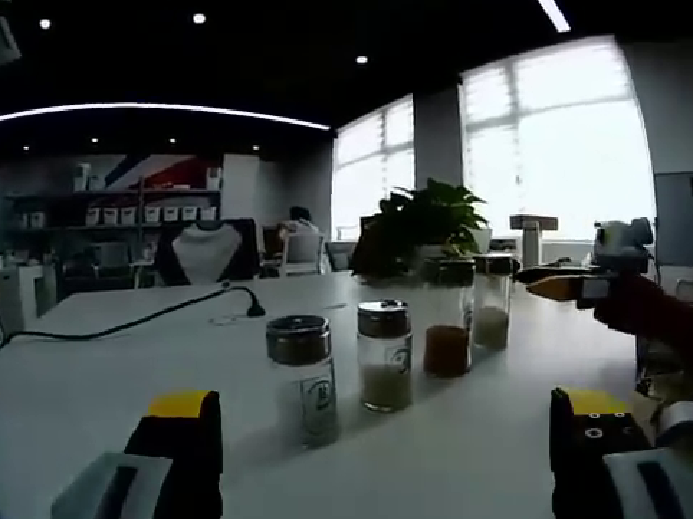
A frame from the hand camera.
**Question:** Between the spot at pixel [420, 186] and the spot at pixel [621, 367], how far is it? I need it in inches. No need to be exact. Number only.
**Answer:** 118

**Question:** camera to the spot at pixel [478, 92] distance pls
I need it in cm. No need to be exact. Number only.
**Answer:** 241

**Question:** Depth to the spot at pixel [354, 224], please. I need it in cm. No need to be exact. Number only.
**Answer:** 407

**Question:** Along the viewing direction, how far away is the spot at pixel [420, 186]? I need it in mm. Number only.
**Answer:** 3042

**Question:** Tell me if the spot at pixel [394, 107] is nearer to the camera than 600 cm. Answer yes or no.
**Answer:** yes

